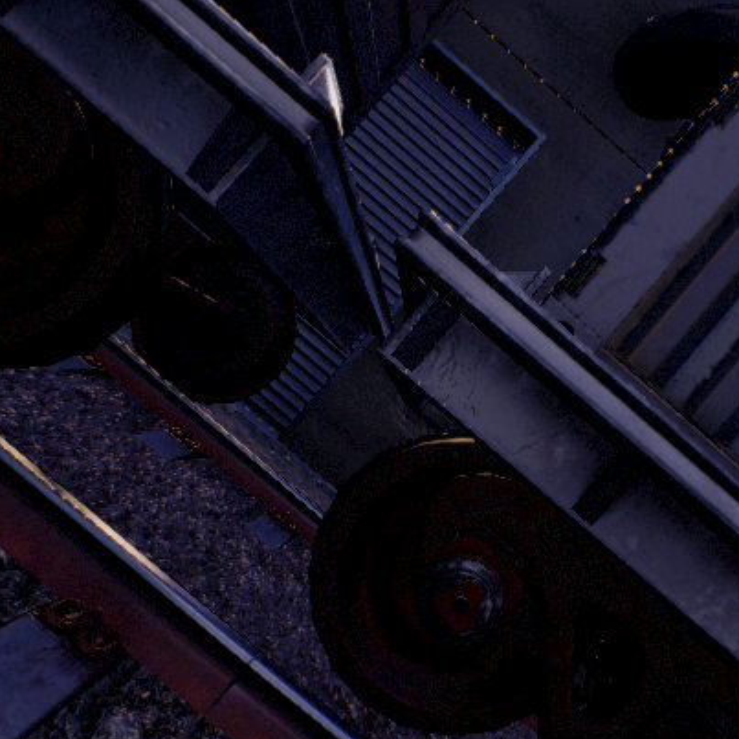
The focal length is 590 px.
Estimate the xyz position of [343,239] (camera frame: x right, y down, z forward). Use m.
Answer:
(-0.07, -0.46, 2.24)

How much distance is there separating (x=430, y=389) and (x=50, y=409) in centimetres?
202

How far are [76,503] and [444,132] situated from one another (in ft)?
21.5

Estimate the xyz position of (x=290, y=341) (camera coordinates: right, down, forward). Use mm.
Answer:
(-478, -154, 3952)

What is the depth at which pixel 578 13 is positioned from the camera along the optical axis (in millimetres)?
6909

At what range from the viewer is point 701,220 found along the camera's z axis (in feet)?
5.71

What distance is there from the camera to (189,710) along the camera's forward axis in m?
1.64

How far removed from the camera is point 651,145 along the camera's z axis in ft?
21.8

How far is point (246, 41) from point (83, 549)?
1412 millimetres

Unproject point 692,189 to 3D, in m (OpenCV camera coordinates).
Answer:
(1.00, -0.55, 1.76)

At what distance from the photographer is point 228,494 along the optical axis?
11.8 ft

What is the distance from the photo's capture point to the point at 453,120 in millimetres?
7245

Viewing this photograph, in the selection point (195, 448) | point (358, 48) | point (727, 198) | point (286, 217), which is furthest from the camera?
point (358, 48)

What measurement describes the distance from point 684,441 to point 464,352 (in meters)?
0.67

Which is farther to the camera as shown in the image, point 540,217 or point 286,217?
point 540,217

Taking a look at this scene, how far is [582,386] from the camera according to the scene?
1564mm

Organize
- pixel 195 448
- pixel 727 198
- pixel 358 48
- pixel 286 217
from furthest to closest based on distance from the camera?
1. pixel 358 48
2. pixel 195 448
3. pixel 286 217
4. pixel 727 198

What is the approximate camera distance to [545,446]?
5.50 ft

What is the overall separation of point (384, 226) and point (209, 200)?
221 inches

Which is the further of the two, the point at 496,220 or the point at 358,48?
the point at 496,220

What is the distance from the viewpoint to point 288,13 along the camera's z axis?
130 inches

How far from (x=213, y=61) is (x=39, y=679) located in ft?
5.01

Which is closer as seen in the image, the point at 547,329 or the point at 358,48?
the point at 547,329
